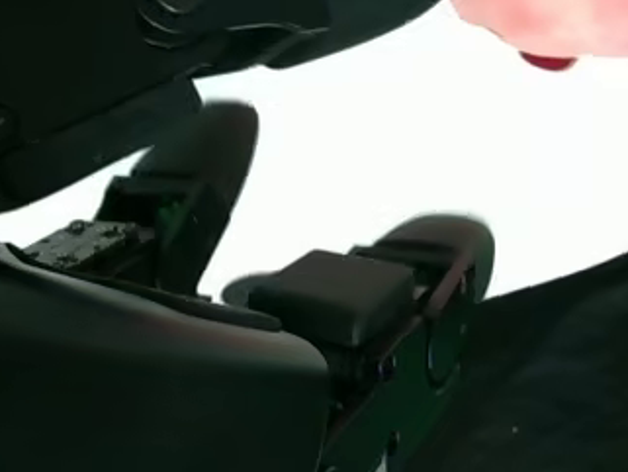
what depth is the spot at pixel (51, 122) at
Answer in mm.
78 mm

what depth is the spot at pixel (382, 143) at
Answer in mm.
387 mm

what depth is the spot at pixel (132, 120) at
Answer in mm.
85 mm

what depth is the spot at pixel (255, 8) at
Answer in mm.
87 mm

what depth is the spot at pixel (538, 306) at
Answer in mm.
731 mm

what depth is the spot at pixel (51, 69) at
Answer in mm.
77 mm

